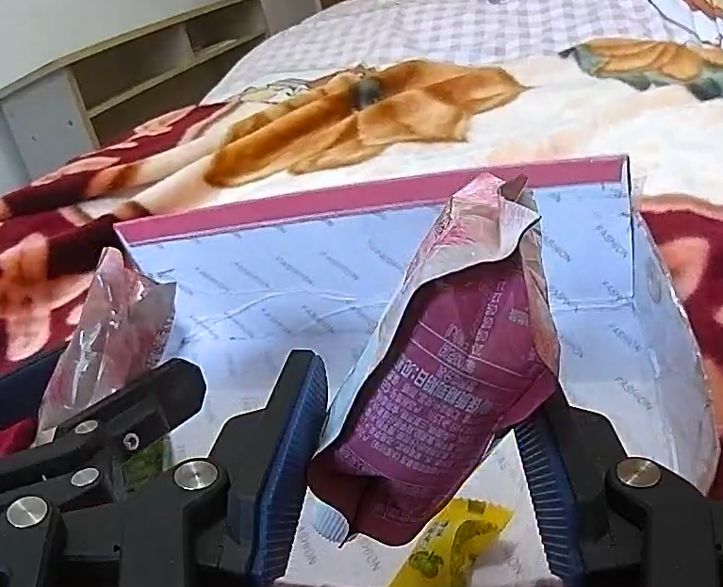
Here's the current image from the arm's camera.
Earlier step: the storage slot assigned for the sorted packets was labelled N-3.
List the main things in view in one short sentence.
A pink pouch between gripper jaws, a pink-rimmed white box, a yellow packet, another pink wrapper, a floral blanket and a shelf unit are in view.

Estimate the camera's range to the yellow packet @ column 448, row 539. Report lengths in m.
about 0.183 m

What's the depth to the point at column 606, row 495 in m?
about 0.076 m

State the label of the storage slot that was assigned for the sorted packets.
The assigned storage slot was labelled N-3.

Report the depth difference of the point at column 547, row 409 with respect to the point at column 665, row 530. Report lengths in m.
about 0.029 m

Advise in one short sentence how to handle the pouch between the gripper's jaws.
Hold it gently but firmly by its sides so that the flexible wrapping does not tear or slip.

What's the range from the camera to the box @ column 665, row 355 in m?
about 0.211 m

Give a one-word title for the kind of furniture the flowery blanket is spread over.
Bed

